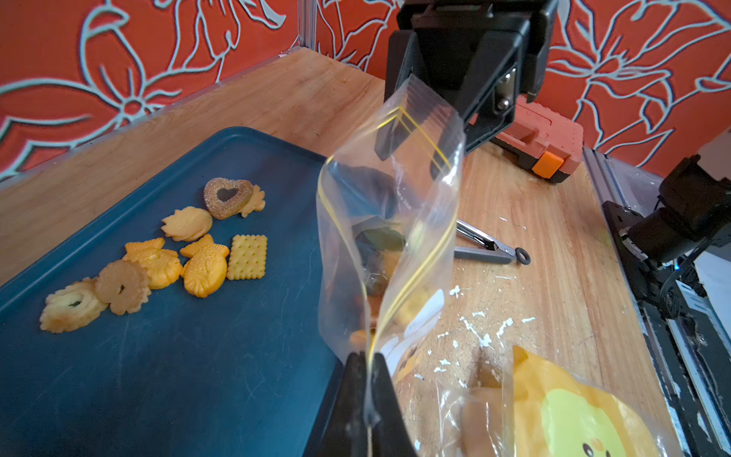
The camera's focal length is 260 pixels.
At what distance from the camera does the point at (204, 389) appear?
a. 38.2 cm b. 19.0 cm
b

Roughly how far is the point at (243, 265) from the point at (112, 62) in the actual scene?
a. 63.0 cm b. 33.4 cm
b

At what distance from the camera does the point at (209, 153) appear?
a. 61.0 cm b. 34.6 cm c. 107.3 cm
b

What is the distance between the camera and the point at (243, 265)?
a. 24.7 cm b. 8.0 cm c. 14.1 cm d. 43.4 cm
a

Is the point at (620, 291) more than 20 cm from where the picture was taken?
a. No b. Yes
b

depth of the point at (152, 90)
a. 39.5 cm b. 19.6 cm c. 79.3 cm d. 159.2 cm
a

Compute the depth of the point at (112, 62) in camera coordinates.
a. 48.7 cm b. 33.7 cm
b

